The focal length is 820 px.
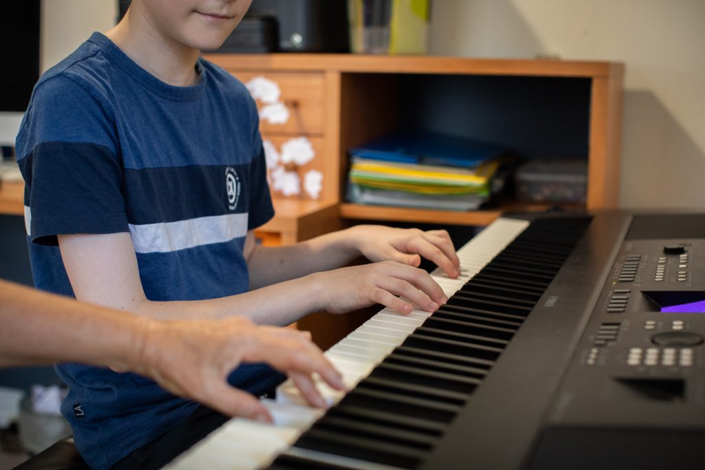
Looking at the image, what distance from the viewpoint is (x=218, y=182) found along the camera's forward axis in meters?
1.23

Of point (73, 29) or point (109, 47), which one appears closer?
point (109, 47)

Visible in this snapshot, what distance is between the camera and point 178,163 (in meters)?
1.15

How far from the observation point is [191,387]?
62 cm

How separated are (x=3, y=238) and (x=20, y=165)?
1.66 metres

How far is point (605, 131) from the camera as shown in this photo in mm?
1744

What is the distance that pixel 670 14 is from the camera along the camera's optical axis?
2033 mm

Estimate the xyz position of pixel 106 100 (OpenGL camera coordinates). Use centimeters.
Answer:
(-31, 17, -103)

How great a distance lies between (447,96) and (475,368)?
157cm

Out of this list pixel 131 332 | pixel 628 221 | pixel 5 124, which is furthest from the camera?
pixel 5 124

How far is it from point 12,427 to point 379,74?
1.48 metres

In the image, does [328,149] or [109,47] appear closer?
[109,47]

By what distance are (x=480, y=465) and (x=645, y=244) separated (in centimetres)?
80

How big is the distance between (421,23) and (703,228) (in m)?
0.95

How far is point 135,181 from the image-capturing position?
1059 millimetres

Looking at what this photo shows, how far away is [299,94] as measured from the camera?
1.88 meters

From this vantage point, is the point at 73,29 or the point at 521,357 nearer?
the point at 521,357

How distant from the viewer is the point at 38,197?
95 centimetres

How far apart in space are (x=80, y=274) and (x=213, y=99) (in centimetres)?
42

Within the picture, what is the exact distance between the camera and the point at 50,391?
7.23 ft

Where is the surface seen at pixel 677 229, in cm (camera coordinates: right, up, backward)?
(53, 1, -133)

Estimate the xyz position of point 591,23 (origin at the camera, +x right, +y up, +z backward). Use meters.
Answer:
(0.61, 0.54, -2.08)

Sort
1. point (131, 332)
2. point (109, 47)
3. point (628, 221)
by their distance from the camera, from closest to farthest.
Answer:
point (131, 332), point (109, 47), point (628, 221)
